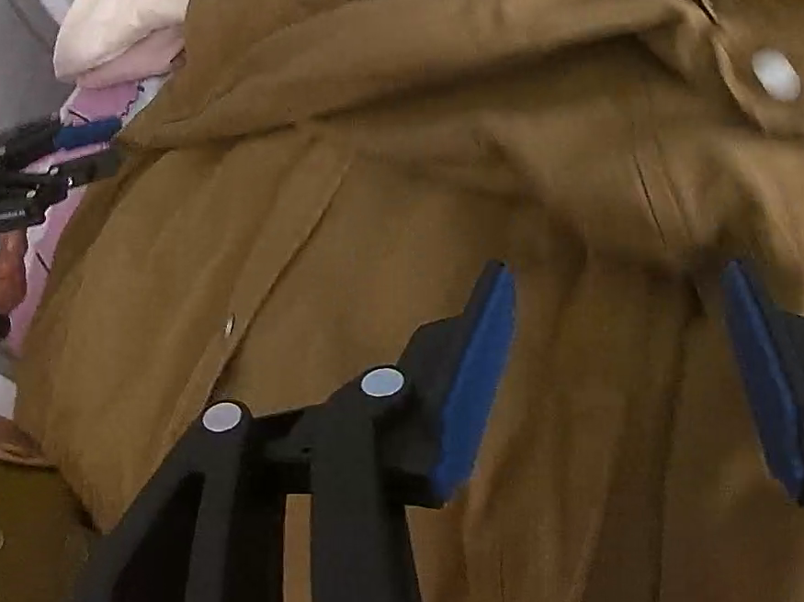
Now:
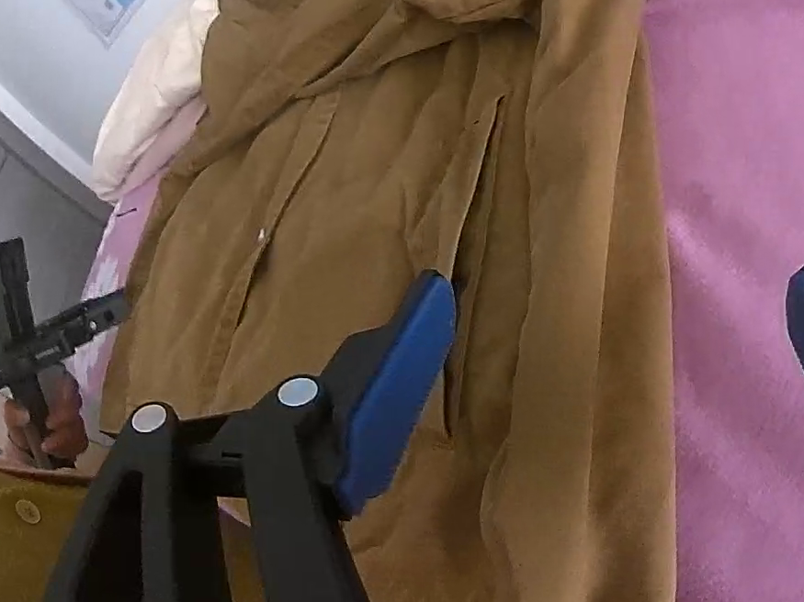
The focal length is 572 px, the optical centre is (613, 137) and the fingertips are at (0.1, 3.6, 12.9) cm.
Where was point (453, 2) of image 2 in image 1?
[583, 206]
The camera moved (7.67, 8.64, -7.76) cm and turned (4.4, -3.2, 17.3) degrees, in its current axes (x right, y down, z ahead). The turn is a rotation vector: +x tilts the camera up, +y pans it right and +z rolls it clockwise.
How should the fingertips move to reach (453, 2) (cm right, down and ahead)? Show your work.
Match in image 1: (583, 206)
Lens distortion: small
Corrected for the turn = (583, 206) rotated by (-4.4, 3.2, -17.3) degrees = (643, 251)
Disparity in y = 251 − 2 = 249 px
Pixels from centre = 251 − 137 = 114 px
Depth = (focal length × move down − pixels from centre × move ahead) ÷ disparity = (572 × 8.64 − 114 × (-7.76)) ÷ 249 = (4942.08 − (-884.64)) ÷ 249 = 5826.72 ÷ 249 = 23.4 cm
Right of the camera ≈ -6.9 cm
Down from the camera ≈ -5.8 cm
From the fingertips = (right, down, depth) − fingertips = (-6.9, -5.8, 23.4) − (0.1, 3.6, 12.9) = (-7.0, -9.4, 10.5) cm
Between the fingers? no
